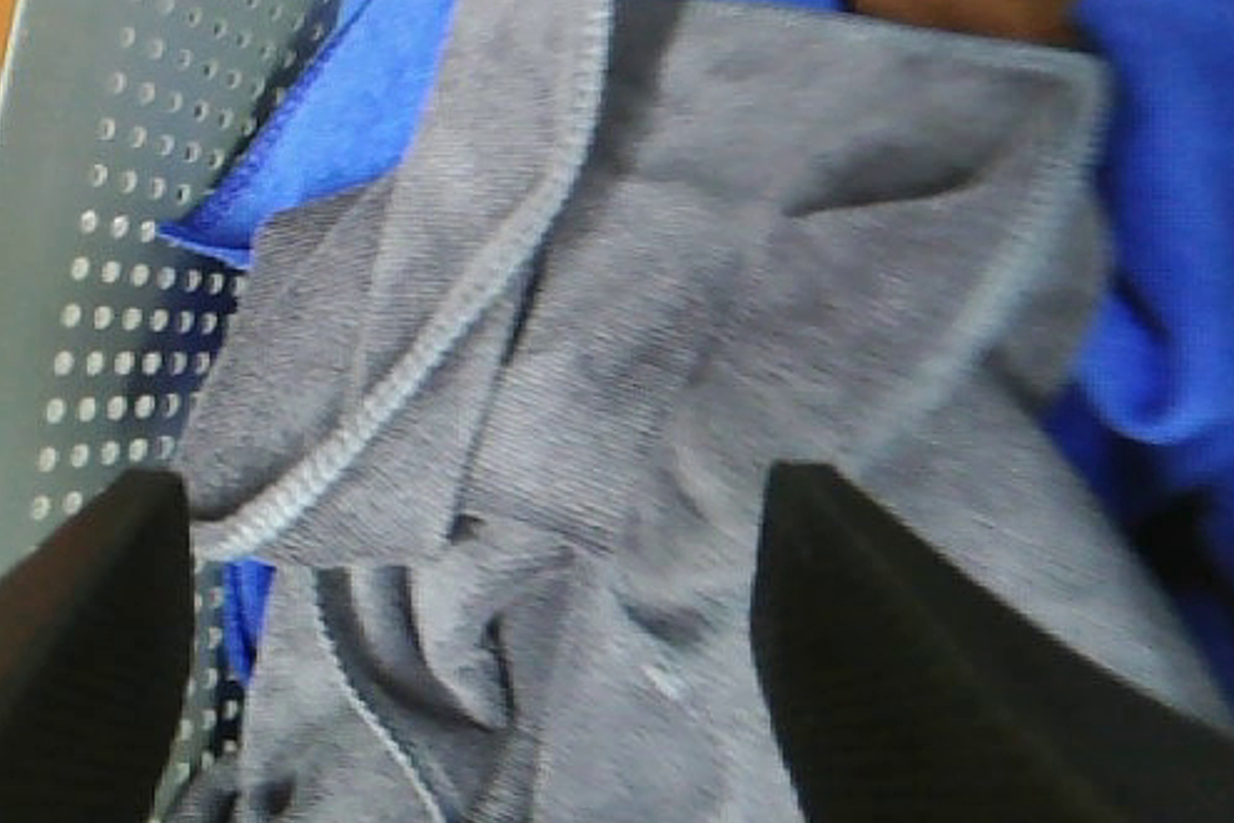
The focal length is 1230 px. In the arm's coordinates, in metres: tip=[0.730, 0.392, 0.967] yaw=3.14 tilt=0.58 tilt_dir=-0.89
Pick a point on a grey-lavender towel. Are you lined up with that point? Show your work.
Grey-lavender towel: at (674, 387)
Spot straight below the gripper: (678, 458)
Offset right in the picture ≈ -0.004 m
Offset up in the picture ≈ 0.012 m
Picture right, in the arm's axes = (cos(yaw), sin(yaw)) = (cos(3.14), sin(3.14)) = (-1.000, 0.002)
Picture up, in the arm's axes = (-sin(yaw), cos(yaw)) = (-0.002, -1.000)
Move = offset right × picture right + offset up × picture up = -0.004 × (-1.000, 0.002) + 0.012 × (-0.002, -1.000) = (0.004, -0.012) m
Target = tip + move = (0.730, 0.392) + (0.004, -0.012) = (0.734, 0.380) m
Length of the move = √(0.004² + (-0.012)²) = 0.013 m
Lined up (within 0.02 m)? 0.013 < 0.02, so yes
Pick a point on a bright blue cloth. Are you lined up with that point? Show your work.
Bright blue cloth: at (1172, 185)
Spot straight below the gripper: (678, 458)
Offset right in the picture ≈ 0.083 m
Offset up in the picture ≈ 0.051 m
Picture right, in the arm's axes = (cos(yaw), sin(yaw)) = (cos(3.14), sin(3.14)) = (-1.000, 0.002)
Picture up, in the arm's axes = (-sin(yaw), cos(yaw)) = (-0.002, -1.000)
Move = offset right × picture right + offset up × picture up = 0.083 × (-1.000, 0.002) + 0.051 × (-0.002, -1.000) = (-0.083, -0.051) m
Target = tip + move = (0.730, 0.392) + (-0.083, -0.051) = (0.647, 0.341) m
Length of the move = √((-0.083)² + (-0.051)²) = 0.097 m
Lined up (within 0.02 m)? 0.097 ≥ 0.02, so no
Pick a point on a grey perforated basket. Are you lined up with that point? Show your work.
Grey perforated basket: at (153, 185)
Spot straight below the gripper: (678, 458)
Offset right in the picture ≈ -0.124 m
Offset up in the picture ≈ 0.054 m
Picture right, in the arm's axes = (cos(yaw), sin(yaw)) = (cos(3.14), sin(3.14)) = (-1.000, 0.002)
Picture up, in the arm's axes = (-sin(yaw), cos(yaw)) = (-0.002, -1.000)
Move = offset right × picture right + offset up × picture up = -0.124 × (-1.000, 0.002) + 0.054 × (-0.002, -1.000) = (0.124, -0.054) m
Target = tip + move = (0.730, 0.392) + (0.124, -0.054) = (0.854, 0.338) m
Length of the move = √(0.124² + (-0.054)²) = 0.135 m
Lined up (within 0.02 m)? 0.135 ≥ 0.02, so no
